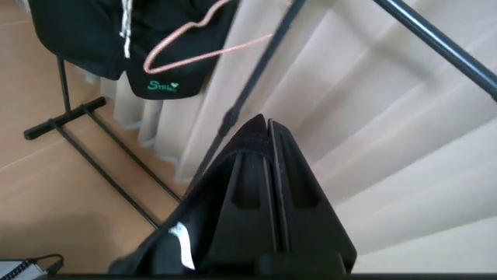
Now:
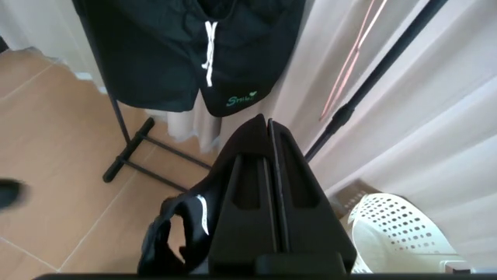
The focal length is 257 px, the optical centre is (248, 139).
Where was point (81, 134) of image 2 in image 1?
[26, 87]
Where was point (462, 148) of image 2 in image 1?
[350, 197]
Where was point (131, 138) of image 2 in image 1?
[72, 108]
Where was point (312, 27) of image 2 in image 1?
[237, 40]
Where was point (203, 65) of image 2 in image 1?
[120, 33]
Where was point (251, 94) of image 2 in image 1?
[173, 85]
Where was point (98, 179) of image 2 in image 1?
[19, 133]
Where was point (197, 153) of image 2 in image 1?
[134, 145]
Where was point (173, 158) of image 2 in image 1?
[107, 140]
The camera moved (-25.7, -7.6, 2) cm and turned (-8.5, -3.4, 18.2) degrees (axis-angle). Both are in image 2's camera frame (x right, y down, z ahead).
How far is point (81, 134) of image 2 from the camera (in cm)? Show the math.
Match in image 1: (26, 87)
Lens distortion: small
With the camera's turn undone = (26, 87) rotated by (8.5, 3.4, -18.2) degrees = (36, 119)
Disparity in x = 36 - 81 = -45 px
Pixels from centre = 36 - 248 = -212 px
Depth = (focal length * move right - pixels from centre * move ahead) / disparity = (257 * (-25.7) - (-212) * 2) / (-45) = (-6604.9 - (-424)) / (-45) = -6180.9 / (-45) = 137.4 cm
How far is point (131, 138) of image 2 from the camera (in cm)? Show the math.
Match in image 1: (72, 108)
Lens distortion: small
With the camera's turn undone = (72, 108) rotated by (8.5, 3.4, -18.2) degrees = (85, 125)
Disparity in x = 85 - 131 = -46 px
Pixels from centre = 85 - 248 = -163 px
Depth = (focal length * move right - pixels from centre * move ahead) / disparity = (257 * (-25.7) - (-163) * 2) / (-46) = (-6604.9 - (-326)) / (-46) = -6278.9 / (-46) = 136.5 cm
